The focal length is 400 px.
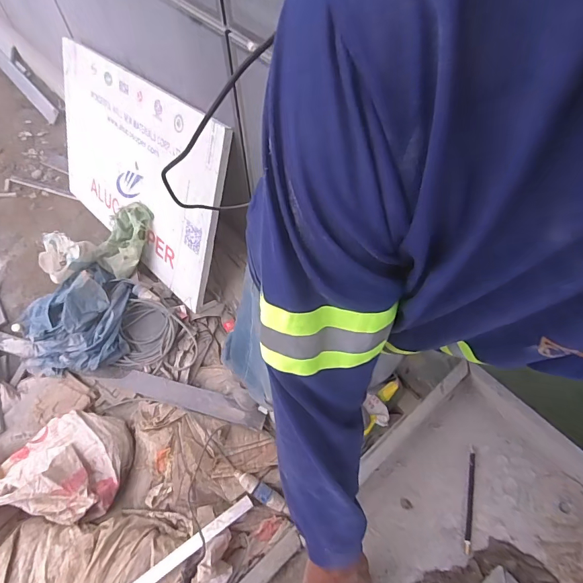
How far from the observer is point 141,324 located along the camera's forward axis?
153.6 cm

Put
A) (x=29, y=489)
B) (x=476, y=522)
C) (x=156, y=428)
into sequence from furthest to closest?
1. (x=156, y=428)
2. (x=29, y=489)
3. (x=476, y=522)

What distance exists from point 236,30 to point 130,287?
1.042 meters

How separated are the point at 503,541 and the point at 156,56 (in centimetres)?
168.6

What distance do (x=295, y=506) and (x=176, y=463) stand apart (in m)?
1.022

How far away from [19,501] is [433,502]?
124.0 cm

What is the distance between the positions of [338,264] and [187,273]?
1418 mm

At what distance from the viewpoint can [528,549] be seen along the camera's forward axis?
55.8cm

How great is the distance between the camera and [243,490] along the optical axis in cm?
122.8

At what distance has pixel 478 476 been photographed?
61.3 cm

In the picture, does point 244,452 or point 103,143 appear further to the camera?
point 103,143

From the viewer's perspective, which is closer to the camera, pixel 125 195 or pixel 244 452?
pixel 244 452

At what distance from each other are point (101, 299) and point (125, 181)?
534 millimetres

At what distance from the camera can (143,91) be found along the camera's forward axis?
143.2cm

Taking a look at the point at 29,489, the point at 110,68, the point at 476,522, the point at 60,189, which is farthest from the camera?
the point at 60,189

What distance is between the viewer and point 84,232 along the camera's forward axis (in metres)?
2.061

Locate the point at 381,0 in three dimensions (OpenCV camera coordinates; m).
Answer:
(0.026, -0.086, 0.125)

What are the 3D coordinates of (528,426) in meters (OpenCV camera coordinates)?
(0.359, 0.207, 0.623)

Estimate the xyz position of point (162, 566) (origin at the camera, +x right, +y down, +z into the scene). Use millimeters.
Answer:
(-384, 815, 1114)

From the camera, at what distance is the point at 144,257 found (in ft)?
5.629

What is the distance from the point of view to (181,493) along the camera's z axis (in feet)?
4.016

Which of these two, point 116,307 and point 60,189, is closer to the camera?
point 116,307

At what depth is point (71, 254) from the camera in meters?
1.574
